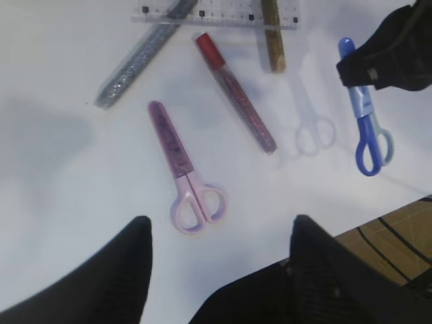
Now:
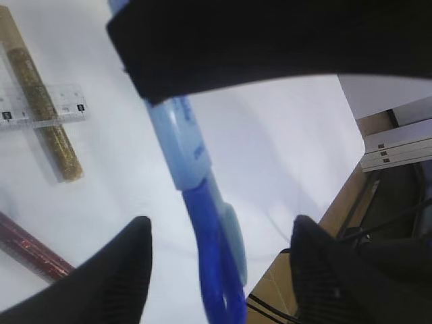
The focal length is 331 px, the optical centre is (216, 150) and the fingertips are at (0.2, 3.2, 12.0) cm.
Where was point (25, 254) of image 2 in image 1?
[239, 103]
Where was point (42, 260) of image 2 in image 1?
[249, 114]
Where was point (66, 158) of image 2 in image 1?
[277, 56]
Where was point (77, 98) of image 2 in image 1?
[295, 12]
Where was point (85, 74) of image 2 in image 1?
out of view
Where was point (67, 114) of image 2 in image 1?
[286, 23]
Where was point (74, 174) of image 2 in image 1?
[280, 69]
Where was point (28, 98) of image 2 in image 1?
[264, 7]
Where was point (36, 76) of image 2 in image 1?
out of view
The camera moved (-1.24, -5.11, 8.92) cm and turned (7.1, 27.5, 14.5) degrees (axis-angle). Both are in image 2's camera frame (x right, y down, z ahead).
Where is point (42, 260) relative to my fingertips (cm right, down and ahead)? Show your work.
In image 1: (249, 114)
Lens distortion: small
Without the rotation = (249, 114) rotated by (-7.1, -27.5, -14.5) degrees = (80, 168)
Parallax in y = 168 - 260 = -92 px
Pixels from centre = 168 - 150 = 18 px
Depth = (focal length · move down - pixels from centre · move ahead) / parallax = (331 · (-5.11) - 18 · 8.92) / (-92) = (-1691.41 - 160.56) / (-92) = -1851.97 / (-92) = 20.1 cm
Right of the camera ≈ -10.4 cm
Down from the camera ≈ 6.6 cm
From the fingertips = (right, down, depth) - fingertips = (-10.4, 6.6, 20.1) - (0.2, 3.2, 12.0) = (-10.6, 3.4, 8.1) cm
If I closed now, would that point be between the fingertips? no
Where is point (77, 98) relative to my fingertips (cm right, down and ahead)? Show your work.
In image 1: (295, 12)
Lens distortion: small
Without the rotation = (295, 12) rotated by (-7.1, -27.5, -14.5) degrees = (103, 61)
Parallax in y = 61 - 98 = -37 px
Pixels from centre = 61 - 150 = -89 px
Depth = (focal length · move down - pixels from centre · move ahead) / parallax = (331 · (-5.11) - (-89) · 8.92) / (-37) = (-1691.41 - (-793.88)) / (-37) = -897.53 / (-37) = 24.3 cm
Right of the camera ≈ -10.0 cm
Down from the camera ≈ -3.8 cm
From the fingertips = (right, down, depth) - fingertips = (-10.0, -3.8, 24.3) - (0.2, 3.2, 12.0) = (-10.2, -7.0, 12.3) cm
If I closed now, would that point be between the fingertips? no
